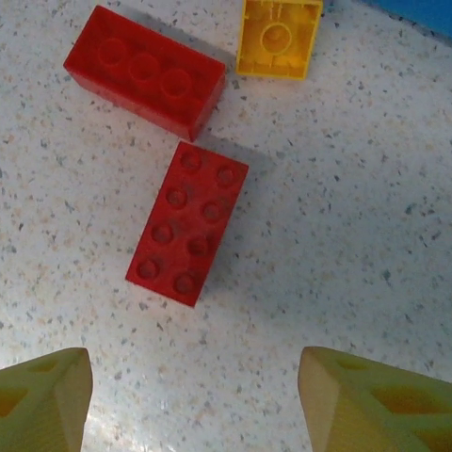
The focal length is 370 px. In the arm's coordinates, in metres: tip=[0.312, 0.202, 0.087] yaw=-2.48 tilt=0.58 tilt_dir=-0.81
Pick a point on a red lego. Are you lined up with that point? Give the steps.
Red lego: pixel (146, 72)
Where the gripper would land: (205, 324)
Error right in the image ≈ -0.022 m
Error up in the image ≈ 0.108 m
Image right, in the arm's axes = (cos(yaw), sin(yaw)) = (cos(-2.48), sin(-2.48)) = (-0.789, -0.614)
Image up, in the arm's axes = (-sin(yaw), cos(yaw)) = (0.614, -0.789)
Move = error right × image right + error up × image up = -0.022 × (-0.789, -0.614) + 0.108 × (0.614, -0.789) = (0.084, -0.072) m
Goal = tip + move = (0.312, 0.202) + (0.084, -0.072) = (0.396, 0.130) m
Distance to move = √(0.084² + (-0.072)²) = 0.111 m
Lined up (within 0.02 m)? 0.111 ≥ 0.02, so no
